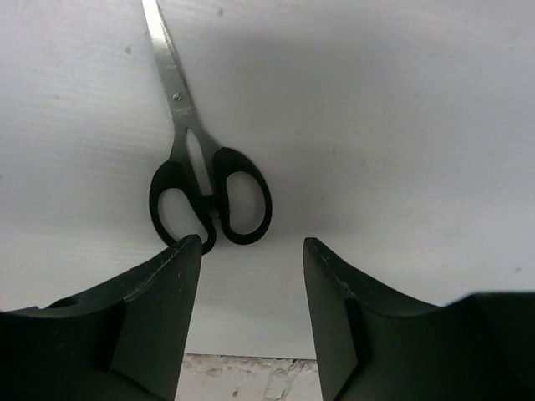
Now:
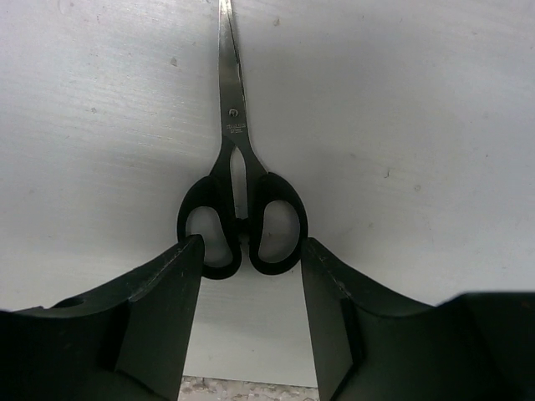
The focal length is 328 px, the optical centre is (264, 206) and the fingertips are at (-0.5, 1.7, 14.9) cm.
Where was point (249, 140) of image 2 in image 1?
[198, 122]
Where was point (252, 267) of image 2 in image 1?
[225, 240]
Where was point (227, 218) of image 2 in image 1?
[195, 198]
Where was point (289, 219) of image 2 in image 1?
[251, 188]
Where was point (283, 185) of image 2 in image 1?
[239, 158]
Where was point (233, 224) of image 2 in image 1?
[201, 202]
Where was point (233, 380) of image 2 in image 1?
[207, 354]
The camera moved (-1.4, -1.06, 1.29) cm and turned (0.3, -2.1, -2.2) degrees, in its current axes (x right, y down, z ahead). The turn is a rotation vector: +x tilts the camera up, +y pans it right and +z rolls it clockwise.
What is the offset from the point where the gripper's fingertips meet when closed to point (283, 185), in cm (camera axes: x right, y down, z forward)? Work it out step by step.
In image 1: (239, 158)
Lens distortion: small
Without the rotation = (239, 158) rotated by (-0.3, 2.1, 2.2) degrees = (253, 159)
Shift in x = 253 - 283 = -30 px
Pixels from centre = 253 - 264 = -11 px
Depth = (focal length * move right - pixels from centre * move ahead) / shift = (328 * (-1.4) - (-11) * 1.29) / (-30) = (-459.2 - (-14.19)) / (-30) = -445.01 / (-30) = 14.8 cm
Right of the camera = (x - centre x) * depth / focal length = (283 - 264) * 14.8 / 328 = 0.9 cm
Down from the camera = (y - centre y) * depth / focal length = (185 - 206) * 14.8 / 328 = -0.9 cm
From the fingertips = (right, down, depth) - fingertips = (0.9, -0.9, 14.8) - (-0.5, 1.7, 14.9) = (1.4, -2.6, -0.1) cm
Between the fingers? no
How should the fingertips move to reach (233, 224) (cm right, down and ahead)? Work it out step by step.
In image 1: (201, 202)
Lens distortion: small
Without the rotation = (201, 202) rotated by (-0.3, 2.1, 2.2) degrees = (214, 202)
Shift in y = 202 - 224 = -22 px
Pixels from centre = 202 - 206 = -4 px
Depth = (focal length * move down - pixels from centre * move ahead) / shift = (328 * (-1.06) - (-4) * 1.29) / (-22) = (-347.68 - (-5.16)) / (-22) = -342.52 / (-22) = 15.6 cm
Right of the camera = (x - centre x) * depth / focal length = (233 - 264) * 15.6 / 328 = -1.5 cm
Down from the camera = (y - centre y) * depth / focal length = (224 - 206) * 15.6 / 328 = 0.9 cm
From the fingertips = (right, down, depth) - fingertips = (-1.5, 0.9, 15.6) - (-0.5, 1.7, 14.9) = (-1.0, -0.8, 0.7) cm
Between the fingers? maybe
